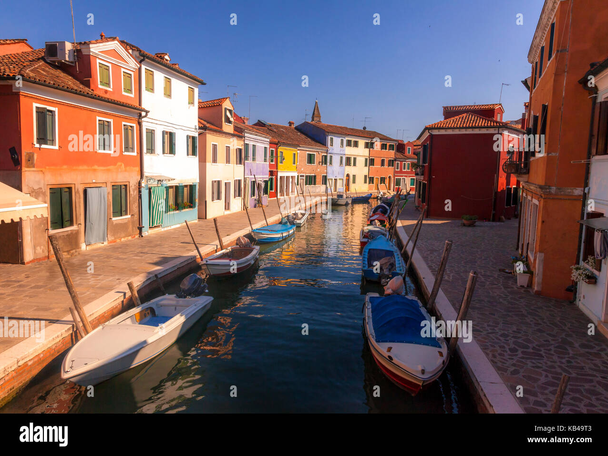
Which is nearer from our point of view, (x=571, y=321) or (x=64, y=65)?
(x=571, y=321)

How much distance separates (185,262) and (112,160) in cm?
647

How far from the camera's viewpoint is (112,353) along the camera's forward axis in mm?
8337

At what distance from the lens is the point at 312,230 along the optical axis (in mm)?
29591

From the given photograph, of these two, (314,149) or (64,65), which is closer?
(64,65)

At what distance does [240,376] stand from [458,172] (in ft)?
83.5

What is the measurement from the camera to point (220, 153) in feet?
97.4

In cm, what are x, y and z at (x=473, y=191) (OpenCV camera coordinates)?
(1243, -264, 2943)

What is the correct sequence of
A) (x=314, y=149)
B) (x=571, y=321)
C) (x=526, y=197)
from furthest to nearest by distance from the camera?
(x=314, y=149)
(x=526, y=197)
(x=571, y=321)

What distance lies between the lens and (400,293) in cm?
1174

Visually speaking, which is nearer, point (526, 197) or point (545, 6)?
point (545, 6)

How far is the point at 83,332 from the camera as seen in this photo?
30.6 ft

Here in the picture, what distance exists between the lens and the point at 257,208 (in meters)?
36.4

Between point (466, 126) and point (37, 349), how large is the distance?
28.8m

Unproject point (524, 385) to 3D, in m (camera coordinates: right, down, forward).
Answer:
(3.94, 2.81, 7.17)

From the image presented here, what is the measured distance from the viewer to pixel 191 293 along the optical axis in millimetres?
12312

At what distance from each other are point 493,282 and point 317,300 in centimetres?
600

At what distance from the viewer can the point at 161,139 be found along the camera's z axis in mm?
22534

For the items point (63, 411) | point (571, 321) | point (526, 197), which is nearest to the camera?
point (63, 411)

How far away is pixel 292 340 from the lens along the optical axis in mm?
10986

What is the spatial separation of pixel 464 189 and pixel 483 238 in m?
8.76

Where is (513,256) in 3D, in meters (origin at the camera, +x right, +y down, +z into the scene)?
(8.50, 1.15, 16.28)
